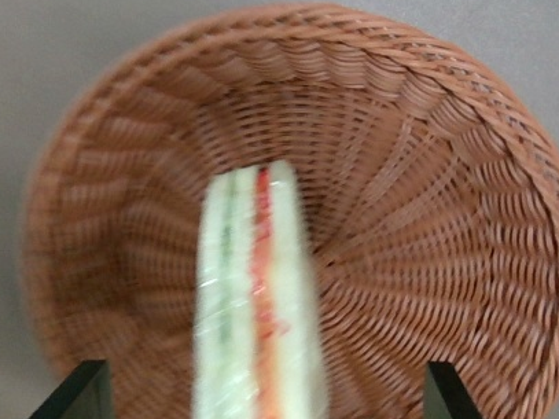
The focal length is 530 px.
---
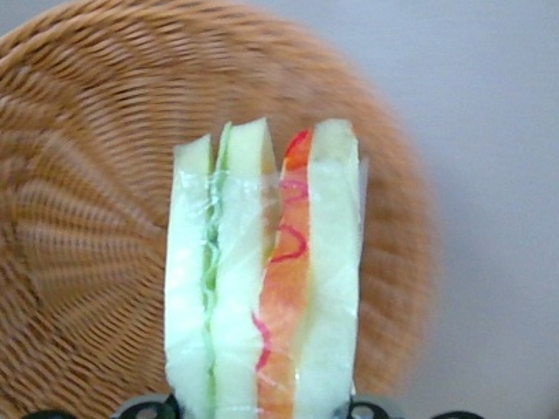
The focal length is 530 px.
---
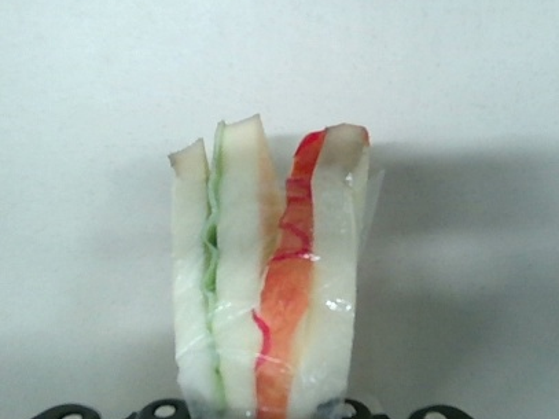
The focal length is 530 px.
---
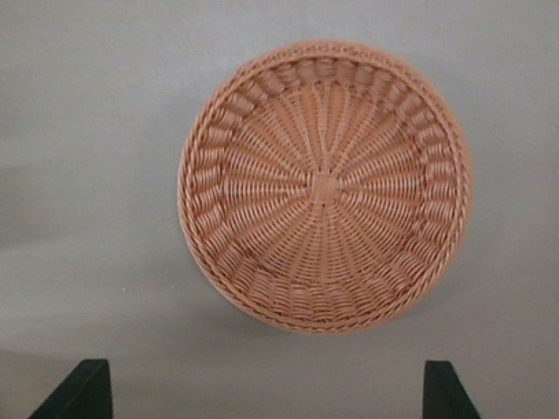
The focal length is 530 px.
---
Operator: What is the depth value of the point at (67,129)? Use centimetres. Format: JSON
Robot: {"result_cm": 57.4}
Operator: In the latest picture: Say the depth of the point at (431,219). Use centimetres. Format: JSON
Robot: {"result_cm": 55.5}
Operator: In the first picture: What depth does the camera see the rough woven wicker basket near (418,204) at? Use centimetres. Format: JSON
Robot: {"result_cm": 29.1}
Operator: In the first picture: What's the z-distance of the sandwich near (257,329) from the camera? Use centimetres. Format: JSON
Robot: {"result_cm": 24.0}
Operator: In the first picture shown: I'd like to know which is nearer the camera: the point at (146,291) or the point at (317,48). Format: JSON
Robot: {"result": "point at (317,48)"}
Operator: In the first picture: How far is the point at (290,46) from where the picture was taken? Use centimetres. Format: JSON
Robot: {"result_cm": 24.5}
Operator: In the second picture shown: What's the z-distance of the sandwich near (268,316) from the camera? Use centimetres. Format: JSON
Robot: {"result_cm": 11.8}
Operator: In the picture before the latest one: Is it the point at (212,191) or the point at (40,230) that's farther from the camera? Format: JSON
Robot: {"result": "point at (40,230)"}
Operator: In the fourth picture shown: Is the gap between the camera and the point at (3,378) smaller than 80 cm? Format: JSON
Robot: {"result": true}
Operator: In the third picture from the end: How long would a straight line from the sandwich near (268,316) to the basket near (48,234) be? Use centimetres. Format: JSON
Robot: {"result_cm": 26.8}
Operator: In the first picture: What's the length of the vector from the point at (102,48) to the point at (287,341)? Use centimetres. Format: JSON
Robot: {"result_cm": 19.0}
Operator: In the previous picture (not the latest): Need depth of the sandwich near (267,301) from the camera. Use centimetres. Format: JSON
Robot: {"result_cm": 11.8}
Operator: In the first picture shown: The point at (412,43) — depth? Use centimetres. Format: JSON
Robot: {"result_cm": 22.8}
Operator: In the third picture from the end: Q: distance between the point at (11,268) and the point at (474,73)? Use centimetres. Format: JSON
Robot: {"result_cm": 31.3}
